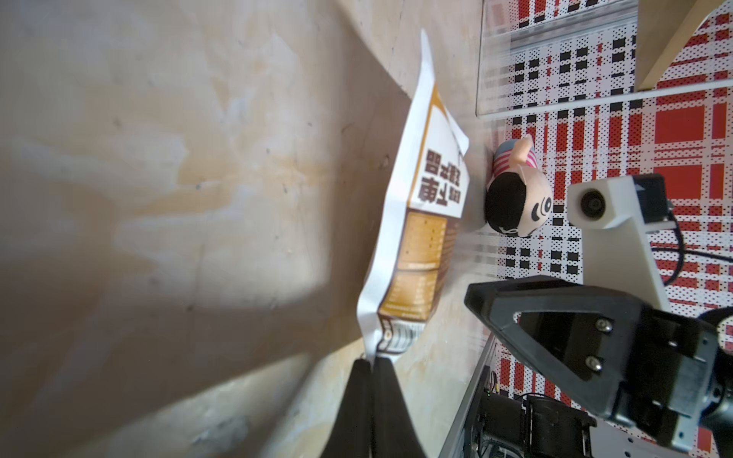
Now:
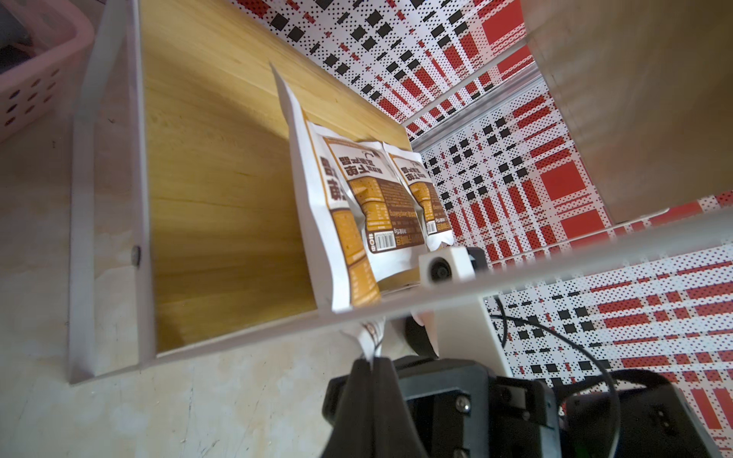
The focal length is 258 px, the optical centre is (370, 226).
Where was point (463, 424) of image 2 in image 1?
moved
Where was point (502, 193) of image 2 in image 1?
[602, 121]
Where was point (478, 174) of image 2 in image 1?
[583, 92]
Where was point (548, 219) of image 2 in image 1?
[640, 162]
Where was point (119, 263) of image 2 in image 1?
out of view
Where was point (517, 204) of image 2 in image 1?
[613, 137]
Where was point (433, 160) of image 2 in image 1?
[535, 62]
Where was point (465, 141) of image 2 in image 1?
[584, 50]
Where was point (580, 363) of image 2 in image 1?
hidden
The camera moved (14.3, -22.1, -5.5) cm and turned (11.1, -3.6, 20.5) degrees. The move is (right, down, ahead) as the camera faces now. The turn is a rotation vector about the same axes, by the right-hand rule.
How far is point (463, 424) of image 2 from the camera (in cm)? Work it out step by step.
Match in image 1: it moved, so can't triangulate
Estimated depth ~ 12.4 cm
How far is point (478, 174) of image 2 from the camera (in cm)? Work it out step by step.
Match in image 1: (583, 92)
Lens distortion: small, but non-square pixels can throw off triangulation
Estimated depth ~ 72.6 cm
